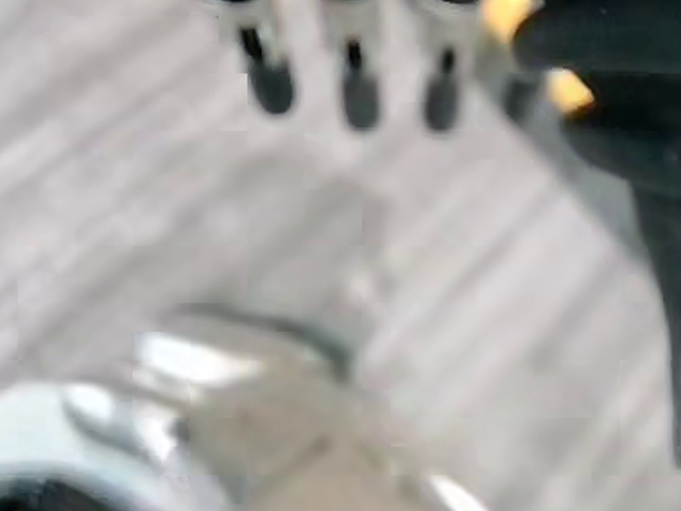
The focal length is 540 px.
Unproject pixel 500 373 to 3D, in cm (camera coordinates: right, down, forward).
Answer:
(17.9, 13.1, 59.9)

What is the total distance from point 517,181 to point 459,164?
0.074m

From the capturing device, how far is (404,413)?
0.577m

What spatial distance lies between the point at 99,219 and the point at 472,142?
0.416m

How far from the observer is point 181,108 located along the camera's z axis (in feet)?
1.938

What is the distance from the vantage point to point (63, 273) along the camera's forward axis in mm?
550

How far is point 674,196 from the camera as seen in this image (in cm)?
6.1

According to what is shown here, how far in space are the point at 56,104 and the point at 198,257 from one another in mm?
213

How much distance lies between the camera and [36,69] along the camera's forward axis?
1.892ft

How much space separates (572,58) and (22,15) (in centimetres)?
67.3

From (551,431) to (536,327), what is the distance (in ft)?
0.374

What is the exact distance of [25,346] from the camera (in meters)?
0.536

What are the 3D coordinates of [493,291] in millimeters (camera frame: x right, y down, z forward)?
(175, 41, 612)

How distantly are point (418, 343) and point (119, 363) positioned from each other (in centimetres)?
30.1

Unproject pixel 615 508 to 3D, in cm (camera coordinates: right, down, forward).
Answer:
(30.5, 27.9, 59.6)

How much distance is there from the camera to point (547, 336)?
61.3cm

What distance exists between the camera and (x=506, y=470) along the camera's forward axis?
0.584 m

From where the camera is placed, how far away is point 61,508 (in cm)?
15.0
